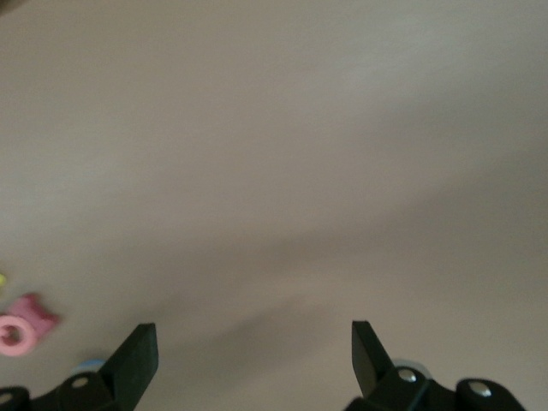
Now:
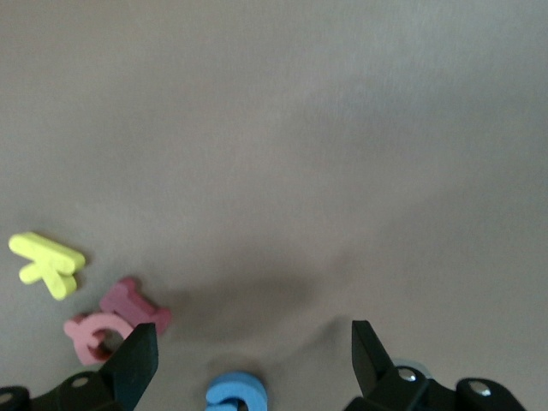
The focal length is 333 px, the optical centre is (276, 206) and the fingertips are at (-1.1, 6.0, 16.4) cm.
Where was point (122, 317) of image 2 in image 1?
[25, 319]
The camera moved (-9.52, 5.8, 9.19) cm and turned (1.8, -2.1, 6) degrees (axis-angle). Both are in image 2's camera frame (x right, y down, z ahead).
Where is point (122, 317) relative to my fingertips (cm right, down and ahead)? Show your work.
Match in image 1: (25, 319)
Lens distortion: small
Without the rotation = (25, 319) rotated by (-1.8, 2.1, -6) degrees = (54, 352)
Parallax in x = 54 − 122 = -68 px
Pixels from centre = 54 − 276 = -222 px
Depth = (focal length × move right − pixels from centre × move ahead) ÷ parallax = (333 × (-9.52) − (-222) × 9.19) ÷ (-68) = (-3170.16 − (-2040.18)) ÷ (-68) = -1129.98 ÷ (-68) = 16.6 cm
Right of the camera = (x − centre x) × depth ÷ focal length = (122 − 276) × 16.6 ÷ 333 = -7.7 cm
Down from the camera = (y − centre y) × depth ÷ focal length = (317 − 206) × 16.6 ÷ 333 = 5.5 cm
Offset = (right, down, depth) − fingertips = (-7.7, 5.5, 16.6) − (-1.1, 6.0, 16.4) = (-6.6, -0.5, 0.2) cm
Is that point where the fingertips would close? no
